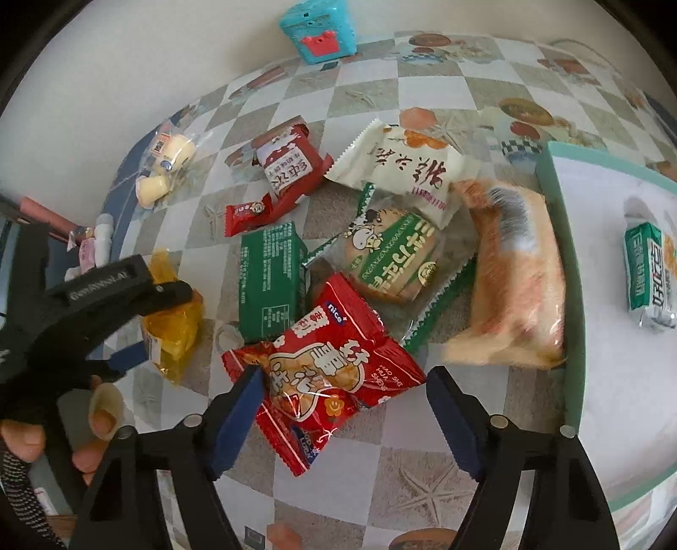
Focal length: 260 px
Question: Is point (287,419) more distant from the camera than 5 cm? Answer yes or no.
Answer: yes

